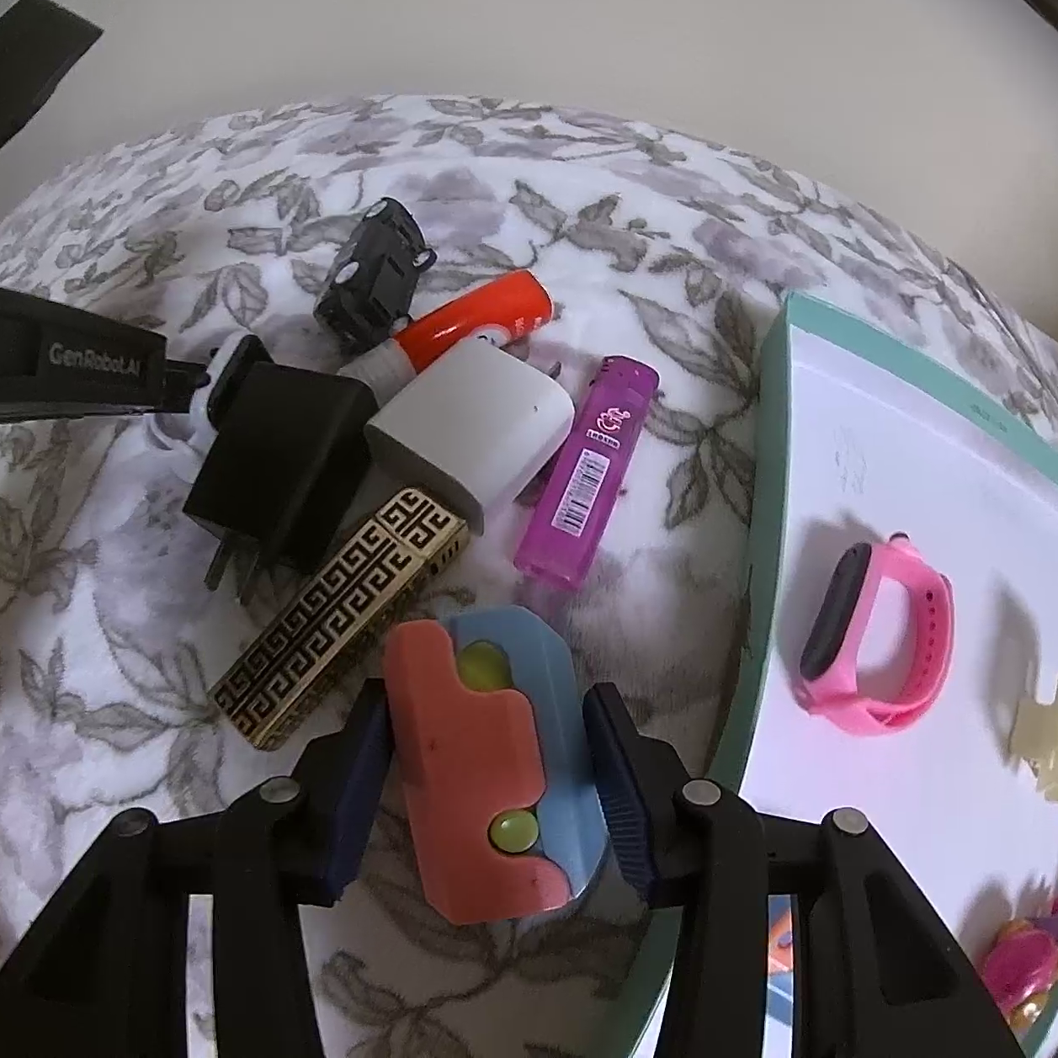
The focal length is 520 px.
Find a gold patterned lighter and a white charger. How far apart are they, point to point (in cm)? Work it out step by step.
Gold patterned lighter: at (412, 539), depth ≈ 12.9 cm
White charger: at (476, 425), depth ≈ 12.9 cm
Difference across the image ≈ 3.3 cm
Depth difference = 12.9 − 12.9 = 0.0 cm
Straight-line distance = √(difference across the image² + depth difference²) = √(3.3² + 0.0²) = 3.3 cm
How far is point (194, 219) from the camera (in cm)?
23.0
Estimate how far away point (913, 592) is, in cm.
12.5
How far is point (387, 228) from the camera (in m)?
0.167
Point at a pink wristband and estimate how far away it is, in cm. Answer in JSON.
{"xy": [827, 668], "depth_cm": 10.8}
